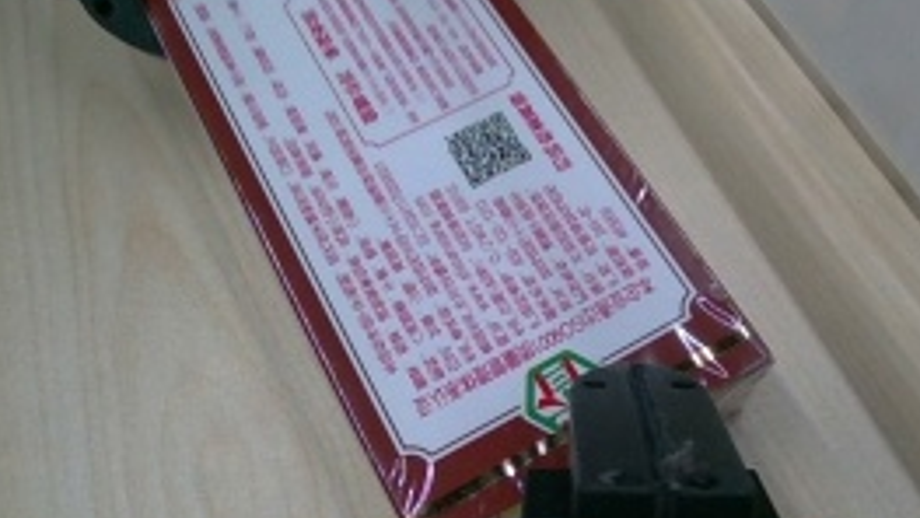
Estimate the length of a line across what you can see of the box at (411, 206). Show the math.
Physical size ≈ 5.8 cm
Opposite edges: (286, 281), (586, 102)
Size in the image = √((586 − 286)² + (281 − 102)²) = 349 px
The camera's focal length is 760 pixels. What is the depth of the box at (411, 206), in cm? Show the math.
Depth = focal length × physical size ÷ size in the image = 760 × 5.8 ÷ 349 = 12.6 cm
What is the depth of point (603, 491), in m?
0.070
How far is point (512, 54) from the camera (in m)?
0.135
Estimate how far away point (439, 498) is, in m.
0.105
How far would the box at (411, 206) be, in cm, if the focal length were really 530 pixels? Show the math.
Depth = focal length × physical size ÷ size in the image = 530 × 5.8 ÷ 349 = 8.8 cm
